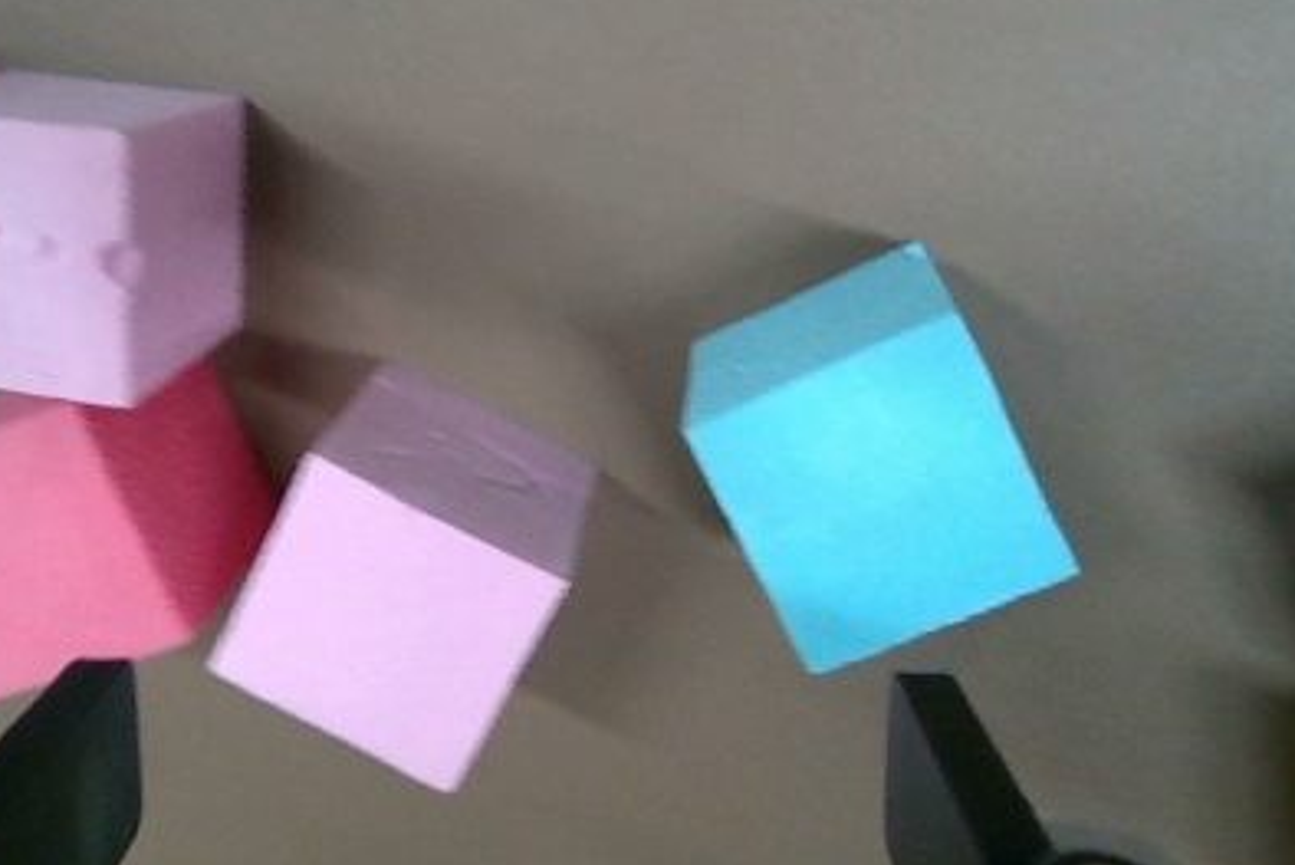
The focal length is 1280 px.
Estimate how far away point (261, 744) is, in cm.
35.7
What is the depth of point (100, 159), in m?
0.26
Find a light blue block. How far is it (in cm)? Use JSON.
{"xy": [879, 455], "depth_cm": 25.2}
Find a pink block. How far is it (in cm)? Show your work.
Pixel: (405, 573)
Edges: (328, 735), (494, 414)
Apparent size = √((494 − 328)² + (735 − 414)²) = 361 px
Physical size ≈ 8.3 cm
Distance = focal length × physical size / apparent size = 1280 × 8.3 / 361 = 29.4 cm
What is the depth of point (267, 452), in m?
0.34
